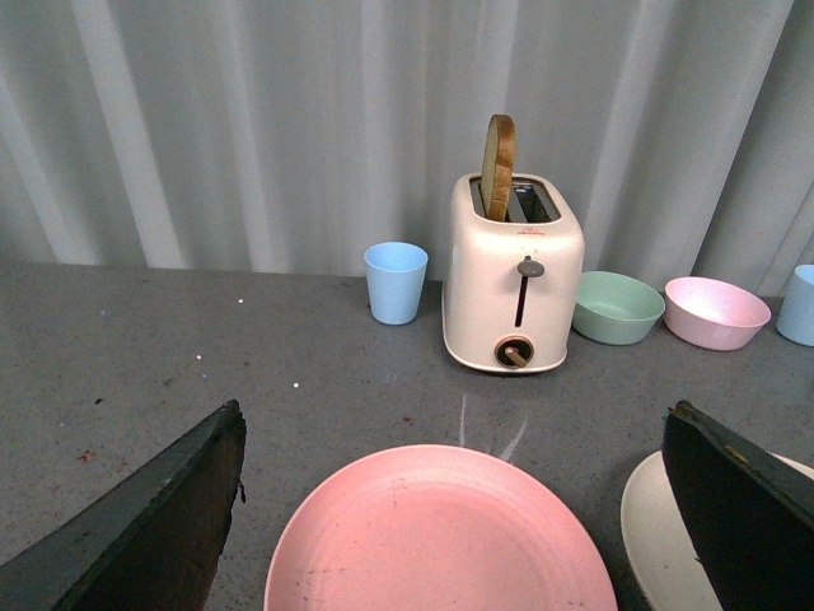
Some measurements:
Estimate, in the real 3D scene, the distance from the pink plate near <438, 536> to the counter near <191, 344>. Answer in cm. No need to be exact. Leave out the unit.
37
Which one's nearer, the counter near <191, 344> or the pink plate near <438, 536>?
pink plate
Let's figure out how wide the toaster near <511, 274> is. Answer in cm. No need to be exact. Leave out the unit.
13
